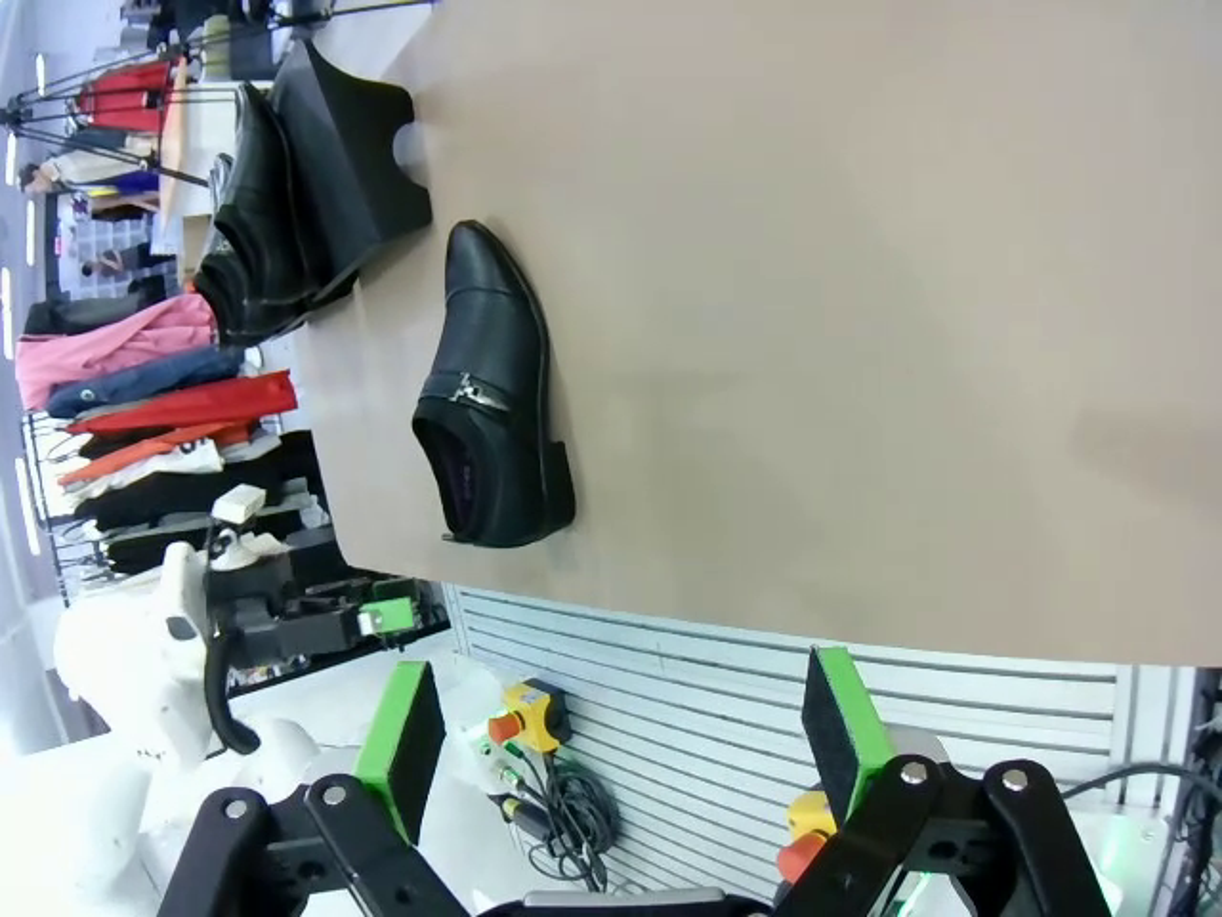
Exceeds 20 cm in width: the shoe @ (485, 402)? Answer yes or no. No
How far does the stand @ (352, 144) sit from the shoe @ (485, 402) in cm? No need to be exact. A string stretched from the shoe @ (485, 402) to the stand @ (352, 144) would measure 31 cm.
